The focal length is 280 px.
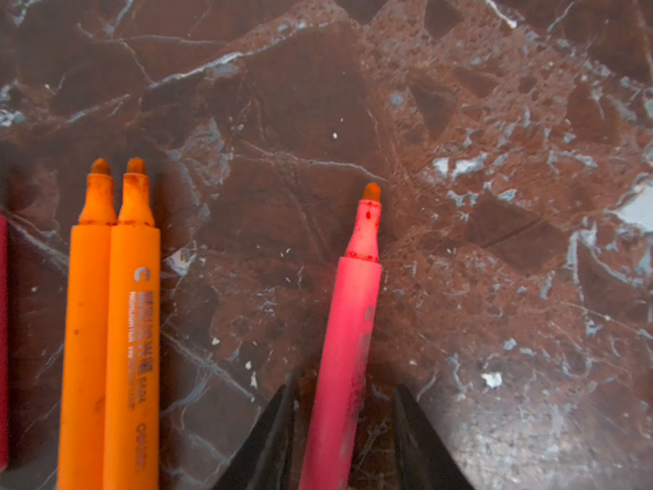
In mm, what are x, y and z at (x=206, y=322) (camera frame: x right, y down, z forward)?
(-46, 28, 110)

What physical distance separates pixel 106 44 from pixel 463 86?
0.15 m

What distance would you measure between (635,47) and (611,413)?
0.12m

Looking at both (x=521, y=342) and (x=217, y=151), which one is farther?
(x=217, y=151)

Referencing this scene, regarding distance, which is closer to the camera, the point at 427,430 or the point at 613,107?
the point at 427,430

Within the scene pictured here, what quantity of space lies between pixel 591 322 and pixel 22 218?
0.23 metres

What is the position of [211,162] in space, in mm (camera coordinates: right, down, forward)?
(-47, -31, 116)

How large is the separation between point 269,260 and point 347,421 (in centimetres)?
5.9

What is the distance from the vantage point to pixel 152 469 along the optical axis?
0.10m

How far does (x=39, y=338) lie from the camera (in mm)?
121

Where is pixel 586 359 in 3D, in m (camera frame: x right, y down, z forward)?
(0.088, 0.036, 0.088)

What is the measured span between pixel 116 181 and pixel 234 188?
0.05m

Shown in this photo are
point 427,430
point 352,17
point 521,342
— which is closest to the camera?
point 427,430

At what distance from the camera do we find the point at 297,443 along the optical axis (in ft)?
0.33

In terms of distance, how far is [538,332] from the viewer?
9.1 cm

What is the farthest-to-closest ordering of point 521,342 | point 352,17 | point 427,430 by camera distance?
point 352,17
point 521,342
point 427,430

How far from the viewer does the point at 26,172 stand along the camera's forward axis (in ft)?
0.43

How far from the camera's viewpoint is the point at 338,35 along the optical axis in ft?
0.37

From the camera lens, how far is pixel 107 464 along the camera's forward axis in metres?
0.10

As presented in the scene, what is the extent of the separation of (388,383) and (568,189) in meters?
0.09

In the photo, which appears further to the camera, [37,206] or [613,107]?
[37,206]

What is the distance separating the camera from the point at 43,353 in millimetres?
120

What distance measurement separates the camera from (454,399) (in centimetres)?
9.3
